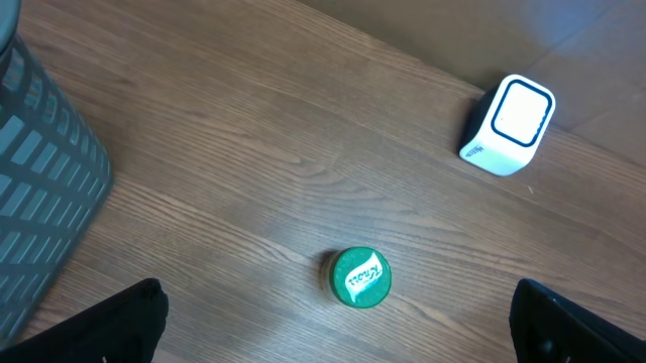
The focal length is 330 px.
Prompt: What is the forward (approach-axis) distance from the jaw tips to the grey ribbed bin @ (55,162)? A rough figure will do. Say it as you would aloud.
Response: one hundred seventy-two millimetres

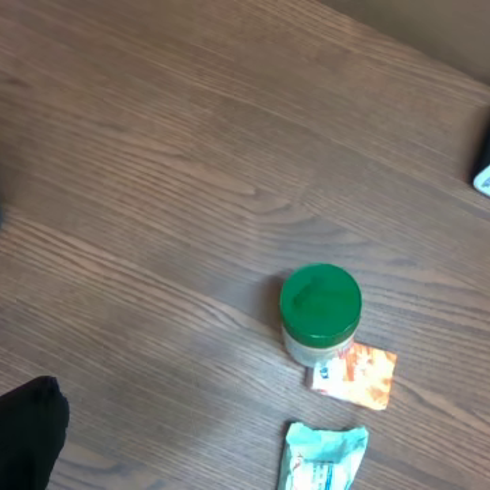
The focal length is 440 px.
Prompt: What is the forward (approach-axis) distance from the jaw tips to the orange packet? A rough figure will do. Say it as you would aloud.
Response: two hundred thirty-nine millimetres

